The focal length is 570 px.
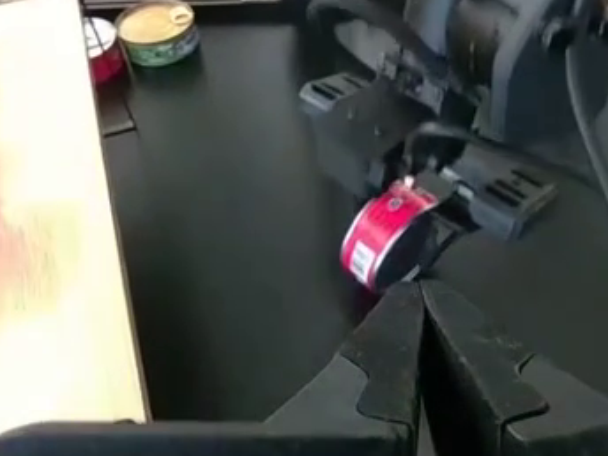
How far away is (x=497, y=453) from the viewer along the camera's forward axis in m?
0.061

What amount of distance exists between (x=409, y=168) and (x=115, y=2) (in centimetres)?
57.7

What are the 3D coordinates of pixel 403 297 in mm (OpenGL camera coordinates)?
(17, -12, -95)

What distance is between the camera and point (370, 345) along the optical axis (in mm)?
77

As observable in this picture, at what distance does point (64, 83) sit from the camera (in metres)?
0.414

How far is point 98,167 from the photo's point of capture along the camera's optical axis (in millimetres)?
361

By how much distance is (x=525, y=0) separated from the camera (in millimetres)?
224

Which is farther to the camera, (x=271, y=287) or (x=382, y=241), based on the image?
(x=271, y=287)

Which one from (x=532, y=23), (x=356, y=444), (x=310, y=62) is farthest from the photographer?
(x=310, y=62)

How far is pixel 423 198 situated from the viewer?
0.330 metres

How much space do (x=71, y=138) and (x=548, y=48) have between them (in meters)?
0.291

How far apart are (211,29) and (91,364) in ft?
1.719

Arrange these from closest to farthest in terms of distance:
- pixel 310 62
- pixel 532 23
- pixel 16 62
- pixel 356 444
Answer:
1. pixel 356 444
2. pixel 532 23
3. pixel 16 62
4. pixel 310 62

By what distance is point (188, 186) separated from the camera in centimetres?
54.8

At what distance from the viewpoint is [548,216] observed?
481 millimetres

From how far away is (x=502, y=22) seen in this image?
23.5cm

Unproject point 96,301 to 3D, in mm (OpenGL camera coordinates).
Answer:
(-102, -36, -300)

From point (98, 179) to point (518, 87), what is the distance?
24.6 centimetres

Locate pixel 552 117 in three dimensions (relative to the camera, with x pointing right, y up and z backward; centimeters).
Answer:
(11.5, 5.1, -25.2)

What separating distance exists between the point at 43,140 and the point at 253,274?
184 millimetres

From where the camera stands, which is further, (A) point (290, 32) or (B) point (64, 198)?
(A) point (290, 32)

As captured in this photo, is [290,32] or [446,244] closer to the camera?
[446,244]

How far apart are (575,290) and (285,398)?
240 millimetres
